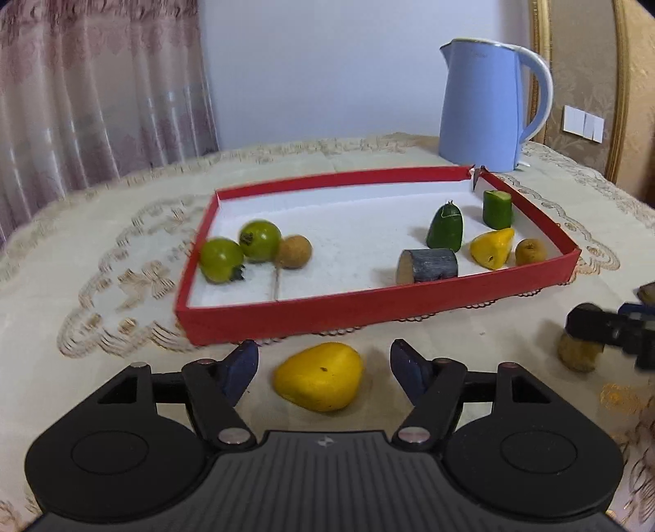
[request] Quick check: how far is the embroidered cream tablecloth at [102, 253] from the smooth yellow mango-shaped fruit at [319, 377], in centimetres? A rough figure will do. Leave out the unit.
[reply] 31
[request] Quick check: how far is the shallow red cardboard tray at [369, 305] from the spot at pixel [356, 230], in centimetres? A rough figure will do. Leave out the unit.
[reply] 12
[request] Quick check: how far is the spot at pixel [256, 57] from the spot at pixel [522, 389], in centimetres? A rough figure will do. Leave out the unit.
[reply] 133
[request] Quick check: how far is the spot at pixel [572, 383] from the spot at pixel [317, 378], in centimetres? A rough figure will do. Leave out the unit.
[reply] 16
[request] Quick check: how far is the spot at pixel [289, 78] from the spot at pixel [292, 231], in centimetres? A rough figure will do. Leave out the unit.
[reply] 105
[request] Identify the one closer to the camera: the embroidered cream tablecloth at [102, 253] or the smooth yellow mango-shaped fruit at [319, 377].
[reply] smooth yellow mango-shaped fruit
